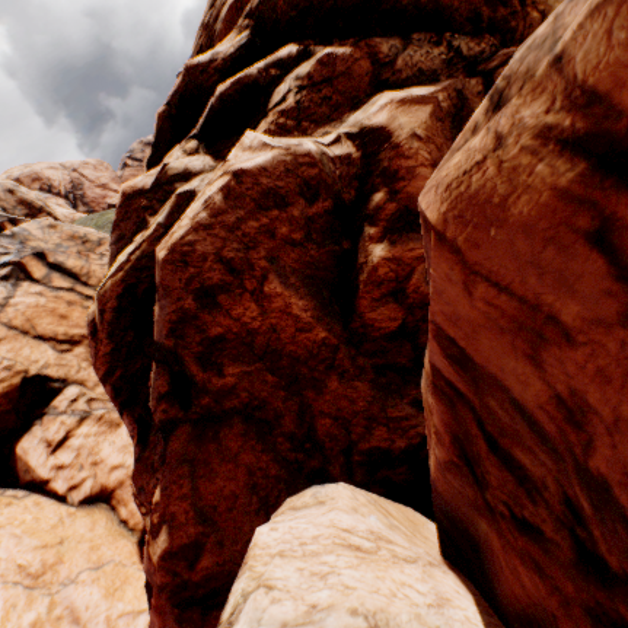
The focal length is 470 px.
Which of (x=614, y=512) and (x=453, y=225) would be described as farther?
(x=453, y=225)

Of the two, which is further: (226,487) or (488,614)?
(226,487)

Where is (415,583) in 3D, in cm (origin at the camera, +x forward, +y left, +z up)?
(442, -94, -251)

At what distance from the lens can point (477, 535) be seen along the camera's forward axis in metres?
4.78

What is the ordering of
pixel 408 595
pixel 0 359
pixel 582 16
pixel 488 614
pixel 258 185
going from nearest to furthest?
1. pixel 582 16
2. pixel 408 595
3. pixel 488 614
4. pixel 258 185
5. pixel 0 359

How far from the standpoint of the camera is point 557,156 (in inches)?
126

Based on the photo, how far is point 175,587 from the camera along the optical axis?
25.6 feet

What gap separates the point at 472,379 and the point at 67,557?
1731 cm

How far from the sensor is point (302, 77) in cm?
923

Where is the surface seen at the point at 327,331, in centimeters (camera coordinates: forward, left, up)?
(731, -19, -27)

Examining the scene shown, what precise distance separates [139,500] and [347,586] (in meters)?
14.2

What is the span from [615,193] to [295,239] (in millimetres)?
4806

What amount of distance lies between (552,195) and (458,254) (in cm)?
77

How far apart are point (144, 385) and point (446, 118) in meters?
8.78

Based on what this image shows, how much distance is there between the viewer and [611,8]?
290 centimetres

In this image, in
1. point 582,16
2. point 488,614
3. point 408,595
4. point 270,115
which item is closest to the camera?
point 582,16

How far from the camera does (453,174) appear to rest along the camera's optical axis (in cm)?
381

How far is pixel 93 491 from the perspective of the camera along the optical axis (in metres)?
19.1

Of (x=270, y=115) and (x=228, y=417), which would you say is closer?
(x=228, y=417)

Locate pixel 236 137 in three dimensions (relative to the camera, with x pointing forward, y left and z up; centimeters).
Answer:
(995, 169, 381)

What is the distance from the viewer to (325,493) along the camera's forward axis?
595cm

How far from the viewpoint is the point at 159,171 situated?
9.65 m

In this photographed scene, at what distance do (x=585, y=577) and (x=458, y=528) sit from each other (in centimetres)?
171
